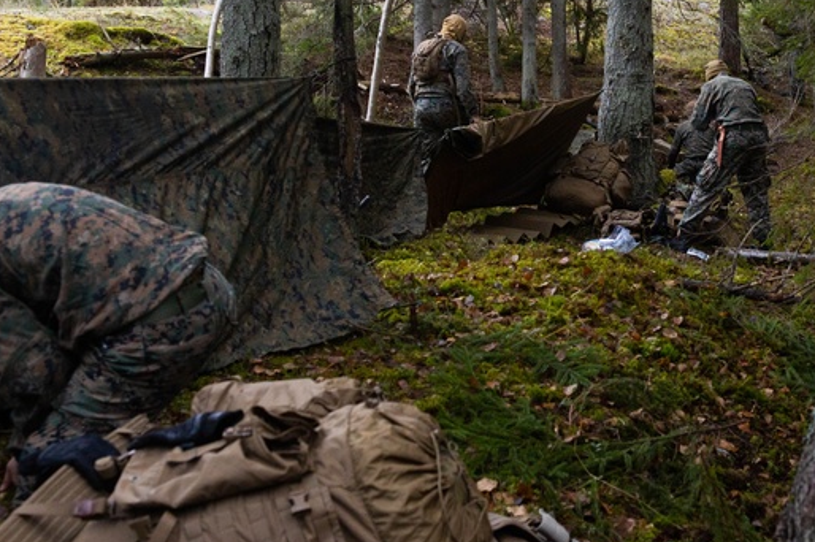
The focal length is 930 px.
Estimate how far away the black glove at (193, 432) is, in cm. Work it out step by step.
Opposite edges: (129, 449), (244, 417)
Physical span: about 35.6 cm
Apparent span = sqrt((244 - 129)^2 + (449 - 417)^2) = 119 px
Distance = focal length * physical span / apparent span = 930 * 35.6 / 119 = 278.2 cm
